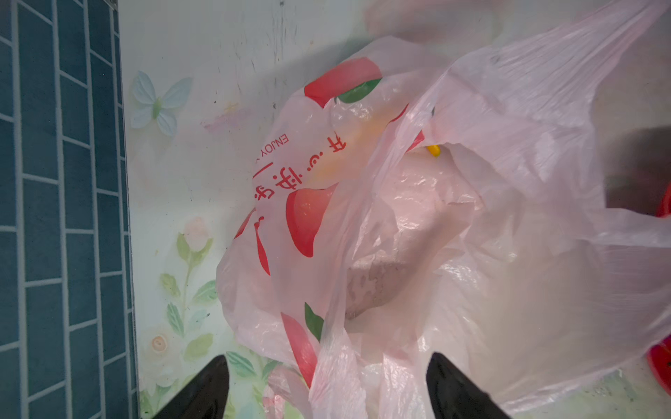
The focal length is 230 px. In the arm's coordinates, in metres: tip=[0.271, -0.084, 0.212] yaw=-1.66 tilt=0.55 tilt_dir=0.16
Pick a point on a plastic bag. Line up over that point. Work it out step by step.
Plastic bag: at (397, 254)
Spot straight below the gripper: (336, 324)
Offset right in the picture ≈ 0.061 m
Offset up in the picture ≈ 0.034 m
Picture right, in the arm's axes = (cos(yaw), sin(yaw)) = (cos(-1.66), sin(-1.66)) = (-0.089, -0.996)
Picture up, in the arm's axes = (-sin(yaw), cos(yaw)) = (0.996, -0.089)
Move = offset right * picture right + offset up * picture up = 0.061 * (-0.089, -0.996) + 0.034 * (0.996, -0.089) = (0.028, -0.064) m
Goal = tip + move = (0.271, -0.084) + (0.028, -0.064) = (0.299, -0.148) m
Distance to move = sqrt(0.028^2 + (-0.064)^2) = 0.070 m
Lined up to begin with (within 0.02 m)? 0.070 >= 0.02, so no
